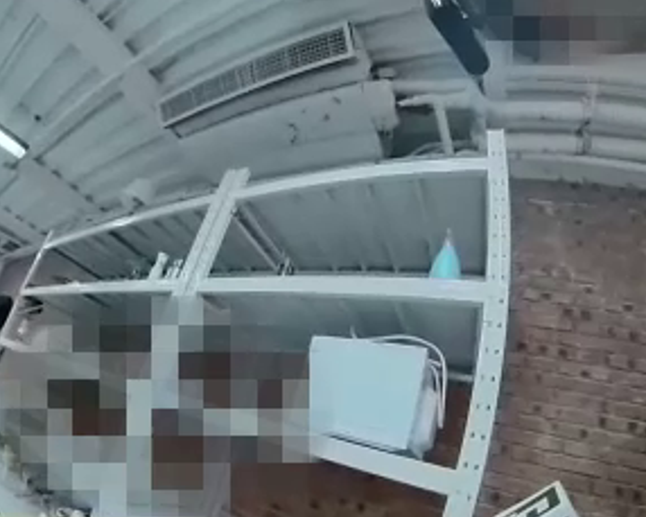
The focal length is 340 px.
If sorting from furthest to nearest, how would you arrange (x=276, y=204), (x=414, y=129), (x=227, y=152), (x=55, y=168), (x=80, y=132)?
(x=55, y=168)
(x=80, y=132)
(x=227, y=152)
(x=414, y=129)
(x=276, y=204)

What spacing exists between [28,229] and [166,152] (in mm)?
3278

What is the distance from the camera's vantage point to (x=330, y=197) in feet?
4.206

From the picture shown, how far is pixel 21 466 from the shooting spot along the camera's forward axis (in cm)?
123.7

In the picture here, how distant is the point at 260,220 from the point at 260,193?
19.6 centimetres

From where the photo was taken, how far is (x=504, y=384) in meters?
1.225

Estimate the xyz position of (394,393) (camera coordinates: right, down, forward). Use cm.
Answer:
(16.9, 29.1, 73.0)

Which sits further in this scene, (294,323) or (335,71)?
(335,71)

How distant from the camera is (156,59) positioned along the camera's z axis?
1961 millimetres

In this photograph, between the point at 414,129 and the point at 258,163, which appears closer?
the point at 414,129

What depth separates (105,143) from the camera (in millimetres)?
2629

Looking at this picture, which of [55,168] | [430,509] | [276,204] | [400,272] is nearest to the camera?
[430,509]

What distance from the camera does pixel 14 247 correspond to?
160.60 inches

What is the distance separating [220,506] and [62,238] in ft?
6.956

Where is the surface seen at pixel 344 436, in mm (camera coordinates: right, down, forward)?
(64, 394, 706)

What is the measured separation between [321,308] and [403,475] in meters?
0.566

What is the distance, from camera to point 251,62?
1719mm

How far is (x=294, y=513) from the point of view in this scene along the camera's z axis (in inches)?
43.71

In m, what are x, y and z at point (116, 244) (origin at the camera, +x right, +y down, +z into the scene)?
(-1.272, -0.150, 1.932)

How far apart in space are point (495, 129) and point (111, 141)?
8.955ft

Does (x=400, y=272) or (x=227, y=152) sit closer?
(x=400, y=272)

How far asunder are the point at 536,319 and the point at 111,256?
242.8 centimetres

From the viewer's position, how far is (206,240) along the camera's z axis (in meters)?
1.260
